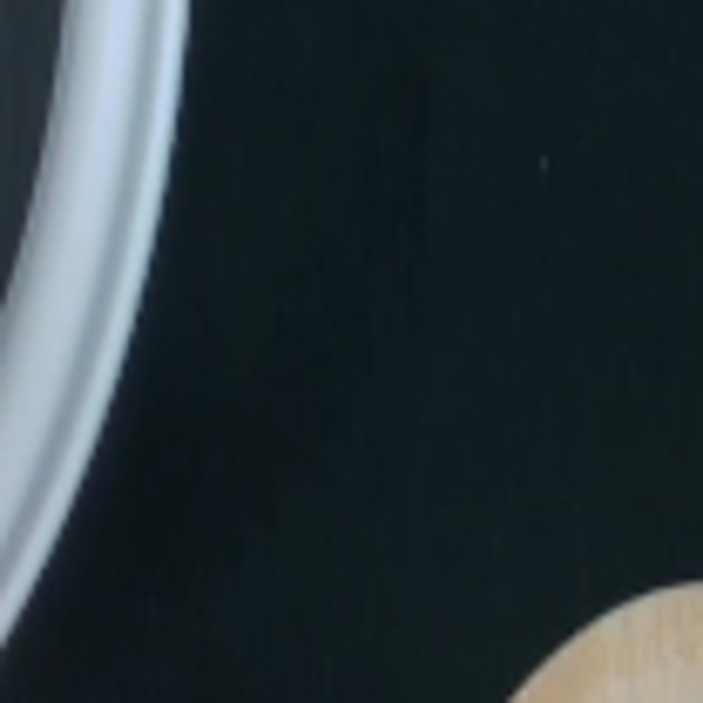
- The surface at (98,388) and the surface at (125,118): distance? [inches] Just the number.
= 1.3
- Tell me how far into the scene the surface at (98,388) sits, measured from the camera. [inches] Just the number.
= 12.0
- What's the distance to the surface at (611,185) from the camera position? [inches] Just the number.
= 12.3
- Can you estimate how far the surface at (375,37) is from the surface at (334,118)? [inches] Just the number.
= 0.5
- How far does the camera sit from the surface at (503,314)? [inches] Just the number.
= 12.4
